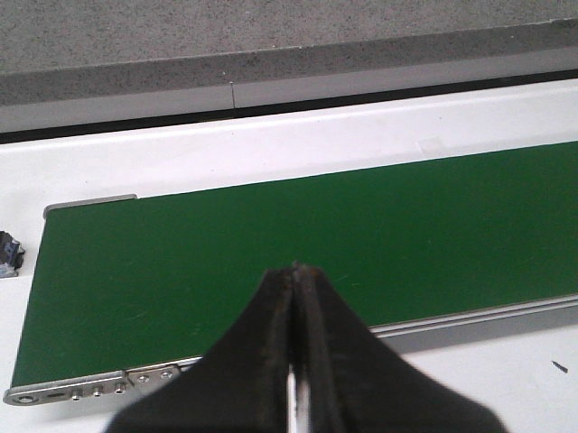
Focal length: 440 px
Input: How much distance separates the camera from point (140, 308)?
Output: 336mm from the camera.
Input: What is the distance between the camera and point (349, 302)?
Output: Somewhere near 338mm.
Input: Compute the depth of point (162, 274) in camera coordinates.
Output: Point (162, 274) sits about 354mm away.
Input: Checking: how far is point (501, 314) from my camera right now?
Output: The camera is 339mm from point (501, 314).
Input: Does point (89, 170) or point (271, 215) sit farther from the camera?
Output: The farther one is point (89, 170).
